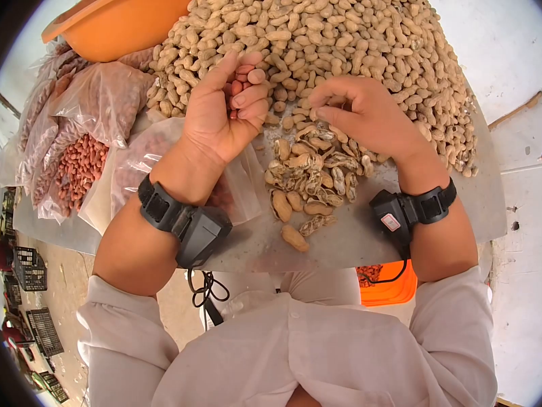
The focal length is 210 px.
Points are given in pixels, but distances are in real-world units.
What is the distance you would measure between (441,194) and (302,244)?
0.548 feet

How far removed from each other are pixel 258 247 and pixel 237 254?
1.08 inches

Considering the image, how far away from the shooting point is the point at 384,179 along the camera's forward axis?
0.255 metres

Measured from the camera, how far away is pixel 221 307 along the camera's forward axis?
1.449 feet

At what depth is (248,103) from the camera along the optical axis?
0.186m

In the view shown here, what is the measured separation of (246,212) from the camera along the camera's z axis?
217mm

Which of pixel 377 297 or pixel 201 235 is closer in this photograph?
pixel 201 235

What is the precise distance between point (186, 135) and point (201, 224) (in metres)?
0.086

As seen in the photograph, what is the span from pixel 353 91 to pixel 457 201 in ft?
0.547

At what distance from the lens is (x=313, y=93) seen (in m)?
0.202

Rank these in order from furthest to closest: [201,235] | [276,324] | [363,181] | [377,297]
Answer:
1. [377,297]
2. [363,181]
3. [276,324]
4. [201,235]

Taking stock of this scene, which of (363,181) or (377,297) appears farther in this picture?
(377,297)

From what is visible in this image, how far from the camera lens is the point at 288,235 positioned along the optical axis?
23.6cm

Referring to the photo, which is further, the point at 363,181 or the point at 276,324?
the point at 363,181

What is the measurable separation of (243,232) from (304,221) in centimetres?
7.5

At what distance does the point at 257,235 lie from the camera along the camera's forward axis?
24.9 cm

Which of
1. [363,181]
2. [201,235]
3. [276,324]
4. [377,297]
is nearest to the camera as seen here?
[201,235]

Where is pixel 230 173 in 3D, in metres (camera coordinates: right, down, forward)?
(-0.046, -0.033, 0.230)

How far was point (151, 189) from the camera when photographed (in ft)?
0.573

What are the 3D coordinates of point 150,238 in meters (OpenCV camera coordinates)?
(-0.119, 0.034, 0.177)

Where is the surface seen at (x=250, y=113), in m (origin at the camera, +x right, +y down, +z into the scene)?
(-0.022, -0.090, 0.195)

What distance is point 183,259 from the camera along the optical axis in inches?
7.47

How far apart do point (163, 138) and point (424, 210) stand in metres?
0.333
